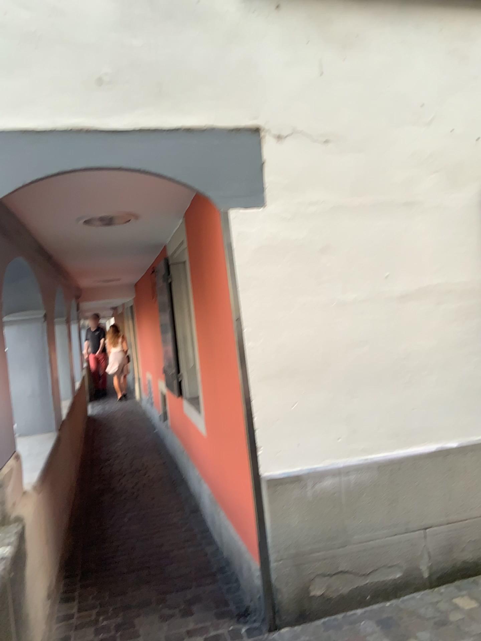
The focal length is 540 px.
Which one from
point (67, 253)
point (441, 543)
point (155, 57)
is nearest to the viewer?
point (155, 57)

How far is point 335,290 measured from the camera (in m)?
2.65

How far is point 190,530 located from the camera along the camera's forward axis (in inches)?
148

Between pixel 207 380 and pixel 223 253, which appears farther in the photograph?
pixel 207 380

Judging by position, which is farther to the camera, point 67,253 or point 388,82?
point 67,253

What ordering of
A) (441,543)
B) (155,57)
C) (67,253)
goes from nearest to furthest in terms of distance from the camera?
(155,57), (441,543), (67,253)

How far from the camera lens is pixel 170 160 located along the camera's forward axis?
249 centimetres

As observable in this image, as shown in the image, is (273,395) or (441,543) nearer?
(273,395)

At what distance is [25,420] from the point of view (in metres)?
4.09

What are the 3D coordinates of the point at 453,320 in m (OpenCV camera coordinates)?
(1.11, 0.01, 2.80)

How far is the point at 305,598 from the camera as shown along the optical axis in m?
2.53

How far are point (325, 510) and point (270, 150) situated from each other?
1.75 m

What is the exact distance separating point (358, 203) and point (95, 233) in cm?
203

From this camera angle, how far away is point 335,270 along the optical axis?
8.70 feet

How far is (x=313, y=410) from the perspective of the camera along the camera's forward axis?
259 cm

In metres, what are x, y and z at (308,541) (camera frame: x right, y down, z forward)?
(0.32, 1.05, 2.53)

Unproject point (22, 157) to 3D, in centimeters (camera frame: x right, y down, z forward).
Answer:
(-96, -70, 235)

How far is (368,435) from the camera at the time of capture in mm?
2656

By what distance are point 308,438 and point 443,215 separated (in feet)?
4.43

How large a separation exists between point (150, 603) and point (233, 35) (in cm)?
287

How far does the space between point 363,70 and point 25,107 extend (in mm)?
1626

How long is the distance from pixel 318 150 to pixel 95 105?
1068mm

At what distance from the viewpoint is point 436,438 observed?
108 inches
